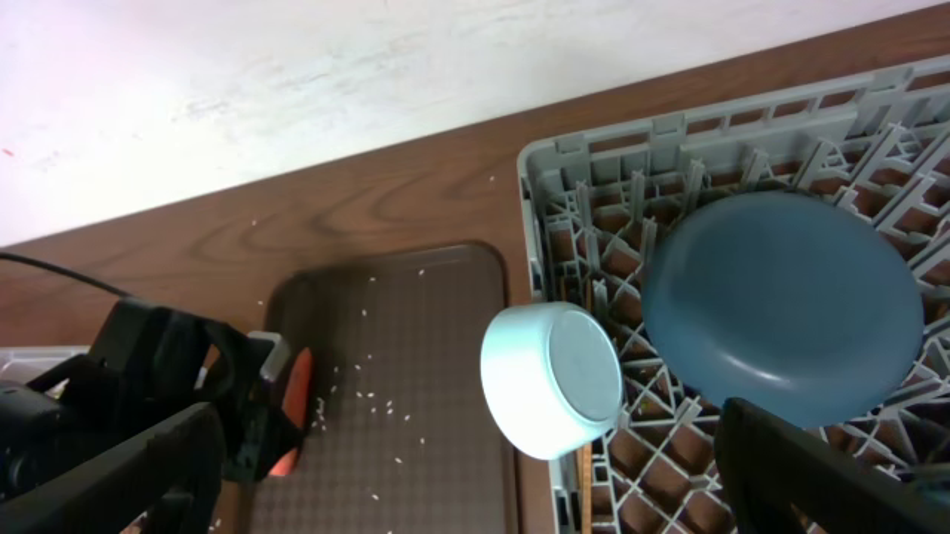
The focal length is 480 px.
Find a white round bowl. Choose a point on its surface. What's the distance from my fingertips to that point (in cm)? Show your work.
Where the fingertips would meet: at (469, 441), depth ~ 9.5 cm
White round bowl: at (552, 383), depth ~ 32.0 cm
Ahead = object depth - fingertip depth = 32.0 - 9.5 = 22.5 cm
Right of the fingertips ~ 5.5 cm
Down from the fingertips ~ 4.4 cm
Straight-line distance = sqrt(ahead**2 + right**2 + down**2) = sqrt(22.5**2 + 5.5**2 + 4.4**2) = 23.6 cm
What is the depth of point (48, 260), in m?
0.788
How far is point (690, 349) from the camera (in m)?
0.369
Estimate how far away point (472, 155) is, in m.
0.634
